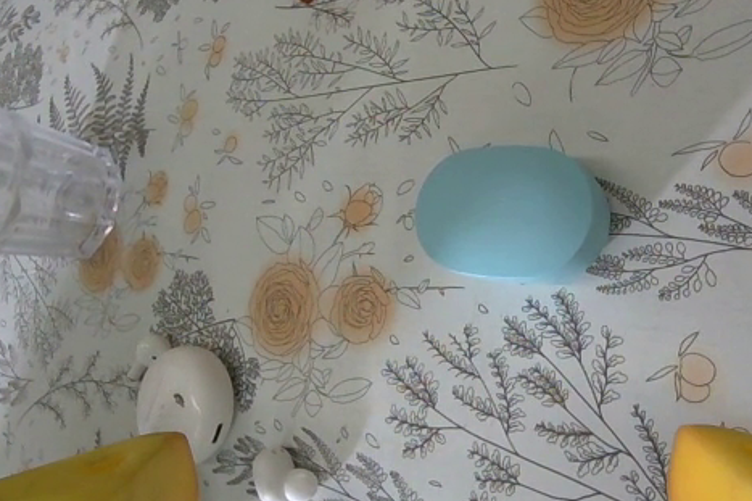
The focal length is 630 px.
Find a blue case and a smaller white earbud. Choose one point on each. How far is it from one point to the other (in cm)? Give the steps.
Blue case: pixel (514, 213), depth ≈ 18.2 cm
Smaller white earbud: pixel (287, 480), depth ≈ 23.1 cm
Offset in the image plane ≈ 12.4 cm
Depth offset = 23.1 - 18.2 = 4.9 cm
Distance = √(offset in the image plane² + depth offset²) = √(12.4² + 4.9²) = 13.3 cm
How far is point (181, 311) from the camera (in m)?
0.299
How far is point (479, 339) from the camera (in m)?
0.211
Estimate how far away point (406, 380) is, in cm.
22.3
